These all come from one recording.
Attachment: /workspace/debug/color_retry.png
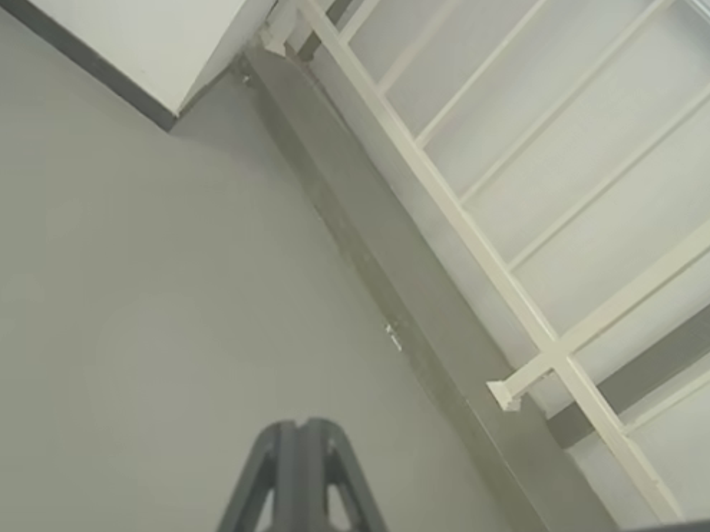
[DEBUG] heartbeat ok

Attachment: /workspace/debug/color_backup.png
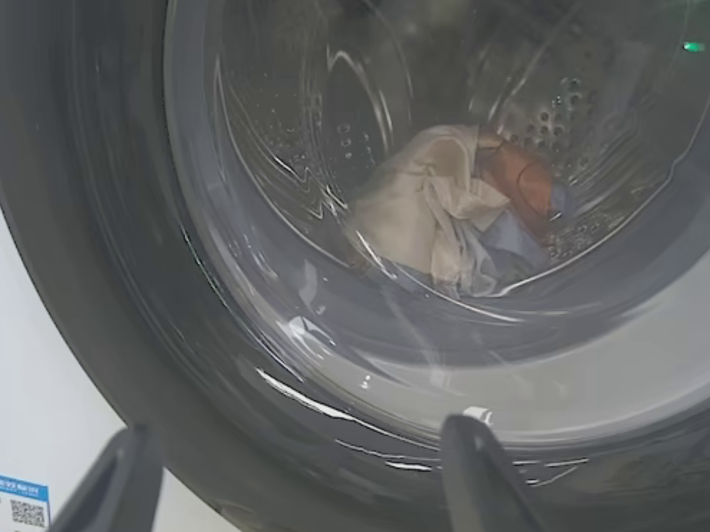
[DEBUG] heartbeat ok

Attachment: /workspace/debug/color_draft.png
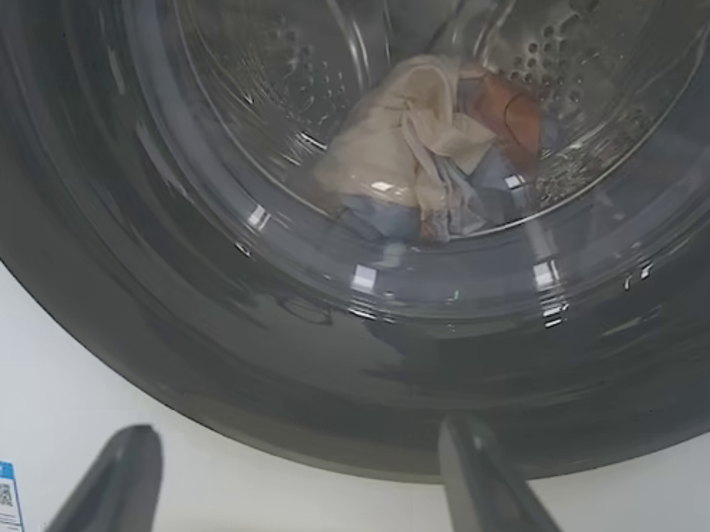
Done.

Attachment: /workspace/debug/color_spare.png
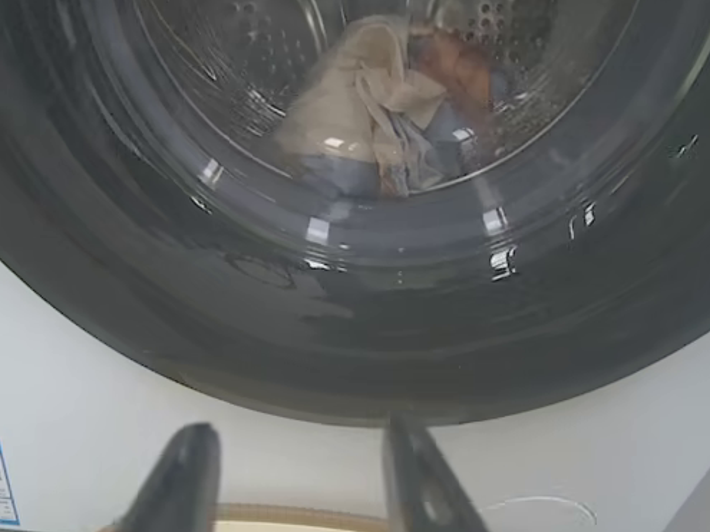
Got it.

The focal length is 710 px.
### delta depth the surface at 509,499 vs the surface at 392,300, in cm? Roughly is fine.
13

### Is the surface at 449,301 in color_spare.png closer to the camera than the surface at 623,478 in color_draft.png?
Yes.

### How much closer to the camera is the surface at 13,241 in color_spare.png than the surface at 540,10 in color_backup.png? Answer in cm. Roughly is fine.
6

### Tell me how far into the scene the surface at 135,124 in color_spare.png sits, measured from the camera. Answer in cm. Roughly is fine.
35

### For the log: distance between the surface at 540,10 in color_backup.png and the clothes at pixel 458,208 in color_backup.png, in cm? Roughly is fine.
13

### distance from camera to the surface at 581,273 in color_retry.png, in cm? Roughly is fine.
123

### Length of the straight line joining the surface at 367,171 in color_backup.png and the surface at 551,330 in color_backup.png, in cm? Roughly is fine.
16

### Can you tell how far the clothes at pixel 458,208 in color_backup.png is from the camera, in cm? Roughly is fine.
47

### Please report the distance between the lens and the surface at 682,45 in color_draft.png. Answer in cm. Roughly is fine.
36

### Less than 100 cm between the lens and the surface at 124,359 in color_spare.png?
Yes.

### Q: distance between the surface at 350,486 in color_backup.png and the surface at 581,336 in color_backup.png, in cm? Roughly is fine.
16

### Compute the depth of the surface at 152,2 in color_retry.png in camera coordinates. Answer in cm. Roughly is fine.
128

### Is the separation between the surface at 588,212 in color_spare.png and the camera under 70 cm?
Yes.

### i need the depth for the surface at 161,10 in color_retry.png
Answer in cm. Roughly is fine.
129

